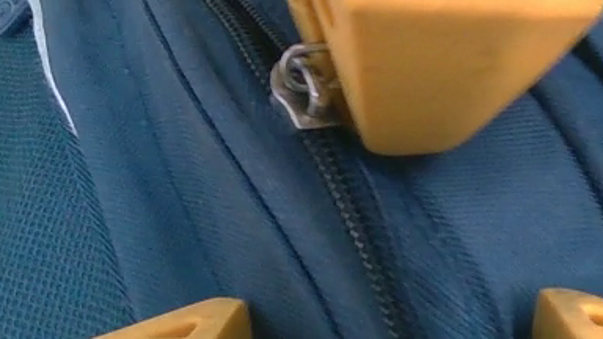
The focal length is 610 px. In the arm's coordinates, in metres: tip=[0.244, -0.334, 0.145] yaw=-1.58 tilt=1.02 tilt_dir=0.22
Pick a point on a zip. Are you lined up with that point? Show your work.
Zip: pixel (322, 143)
Where the gripper would land, going straight down: (386, 319)
Error right in the picture ≈ -0.007 m
Error up in the picture ≈ 0.027 m
Picture right, in the arm's axes = (cos(yaw), sin(yaw)) = (cos(-1.58), sin(-1.58)) = (-0.009, -1.000)
Picture up, in the arm's axes = (-sin(yaw), cos(yaw)) = (1.000, -0.009)
Move = error right * picture right + error up * picture up = -0.007 * (-0.009, -1.000) + 0.027 * (1.000, -0.009) = (0.027, 0.007) m
Goal = tip + move = (0.244, -0.334) + (0.027, 0.007) = (0.271, -0.327) m
Length of the move = sqrt(0.027^2 + 0.007^2) = 0.028 m
Lined up (within 0.02 m)? 0.028 >= 0.02, so no
